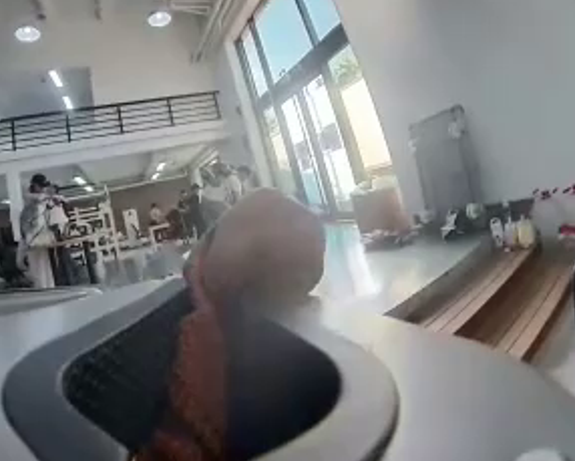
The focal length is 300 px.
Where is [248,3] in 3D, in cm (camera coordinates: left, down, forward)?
(57.9, -414.6, 460.5)

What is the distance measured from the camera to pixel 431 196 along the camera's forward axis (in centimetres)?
304.7

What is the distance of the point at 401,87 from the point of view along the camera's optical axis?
300.5 centimetres

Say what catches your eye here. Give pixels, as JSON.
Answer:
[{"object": "cloth", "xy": [226, 288]}]

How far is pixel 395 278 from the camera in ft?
7.373

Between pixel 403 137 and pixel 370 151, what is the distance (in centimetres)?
88.2

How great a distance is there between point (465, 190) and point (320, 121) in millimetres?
2701

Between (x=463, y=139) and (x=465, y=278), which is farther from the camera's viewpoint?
(x=463, y=139)

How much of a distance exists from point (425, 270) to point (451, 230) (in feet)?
2.390

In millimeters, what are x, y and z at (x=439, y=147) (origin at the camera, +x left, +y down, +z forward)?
(-1475, -714, 2822)

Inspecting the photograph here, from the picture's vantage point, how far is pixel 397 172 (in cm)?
343.0

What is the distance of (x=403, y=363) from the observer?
0.530m

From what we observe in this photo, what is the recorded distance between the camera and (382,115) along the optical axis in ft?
10.963

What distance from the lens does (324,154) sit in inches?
192.59

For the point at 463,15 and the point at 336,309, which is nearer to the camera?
the point at 336,309

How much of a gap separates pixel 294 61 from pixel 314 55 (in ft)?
2.068

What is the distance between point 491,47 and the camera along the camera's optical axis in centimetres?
212.8

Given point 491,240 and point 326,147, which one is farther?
point 326,147
